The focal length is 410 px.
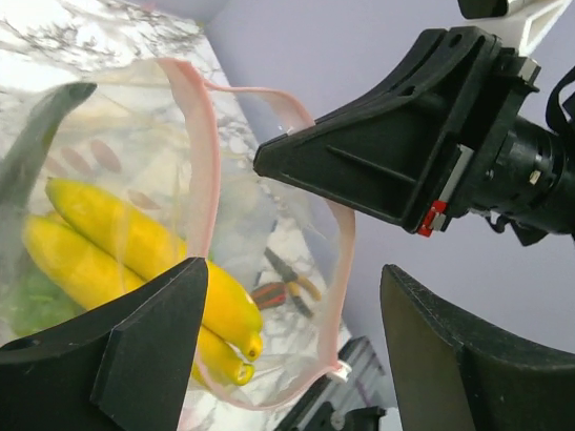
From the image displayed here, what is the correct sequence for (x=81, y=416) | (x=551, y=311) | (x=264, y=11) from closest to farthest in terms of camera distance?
(x=81, y=416)
(x=551, y=311)
(x=264, y=11)

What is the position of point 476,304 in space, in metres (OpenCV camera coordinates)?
(0.345, 0.162, 0.727)

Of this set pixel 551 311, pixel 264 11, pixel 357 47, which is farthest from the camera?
pixel 264 11

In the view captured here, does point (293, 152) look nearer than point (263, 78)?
Yes

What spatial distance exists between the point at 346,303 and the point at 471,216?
0.311 meters

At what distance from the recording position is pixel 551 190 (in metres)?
0.222

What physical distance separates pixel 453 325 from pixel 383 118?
136 millimetres

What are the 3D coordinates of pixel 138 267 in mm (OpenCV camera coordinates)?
(-95, 33, 267)

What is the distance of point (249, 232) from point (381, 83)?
0.459 m

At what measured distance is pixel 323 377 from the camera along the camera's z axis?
0.698 metres

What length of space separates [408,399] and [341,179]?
0.407ft

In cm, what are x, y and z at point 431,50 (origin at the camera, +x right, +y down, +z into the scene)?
(7.4, -8.4, 20.8)

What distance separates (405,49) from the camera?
713 mm

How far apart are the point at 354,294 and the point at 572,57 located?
1.814 feet

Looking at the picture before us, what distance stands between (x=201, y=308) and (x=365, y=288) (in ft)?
2.370

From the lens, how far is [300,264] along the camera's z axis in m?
0.793

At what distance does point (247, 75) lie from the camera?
34.41 inches

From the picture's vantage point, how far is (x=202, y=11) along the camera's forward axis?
33.17 inches

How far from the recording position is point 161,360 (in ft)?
0.348

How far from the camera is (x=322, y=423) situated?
64.0cm

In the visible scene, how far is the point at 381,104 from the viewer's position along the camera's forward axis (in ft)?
0.639

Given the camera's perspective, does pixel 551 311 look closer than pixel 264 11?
Yes

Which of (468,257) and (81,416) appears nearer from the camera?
(81,416)
